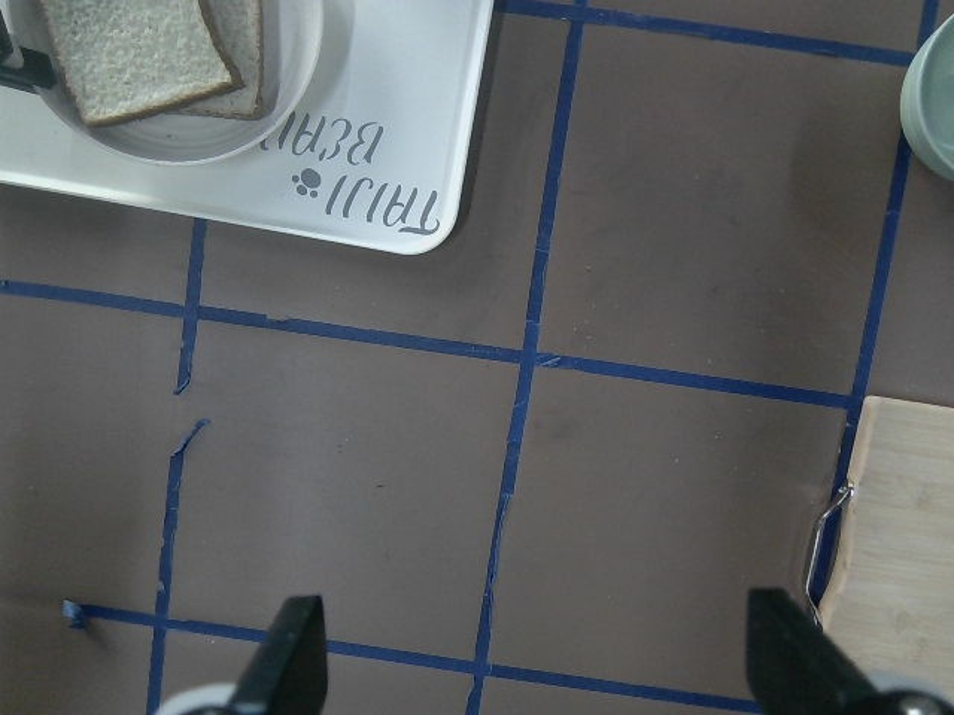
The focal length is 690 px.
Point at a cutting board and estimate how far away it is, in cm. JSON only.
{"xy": [889, 599], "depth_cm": 49.9}
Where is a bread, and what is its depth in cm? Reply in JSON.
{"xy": [134, 58], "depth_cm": 45.2}
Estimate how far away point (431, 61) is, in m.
0.477
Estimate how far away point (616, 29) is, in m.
0.473
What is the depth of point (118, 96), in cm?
45.6
